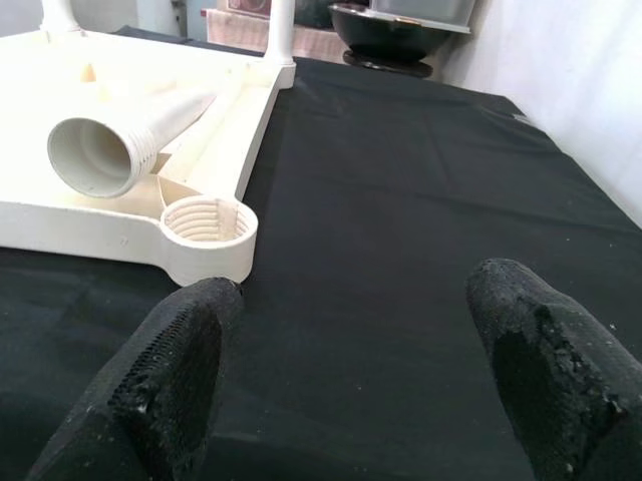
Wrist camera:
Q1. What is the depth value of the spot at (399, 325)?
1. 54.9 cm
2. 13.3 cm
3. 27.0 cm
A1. 3

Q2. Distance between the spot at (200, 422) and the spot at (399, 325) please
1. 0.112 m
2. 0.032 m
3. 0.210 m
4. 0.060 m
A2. 3

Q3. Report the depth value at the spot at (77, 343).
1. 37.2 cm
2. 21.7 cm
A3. 2

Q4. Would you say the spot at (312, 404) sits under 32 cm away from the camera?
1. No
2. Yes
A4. 2

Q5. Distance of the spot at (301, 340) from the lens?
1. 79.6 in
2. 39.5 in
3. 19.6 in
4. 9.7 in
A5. 4

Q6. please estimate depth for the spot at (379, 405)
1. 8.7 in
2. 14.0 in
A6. 1

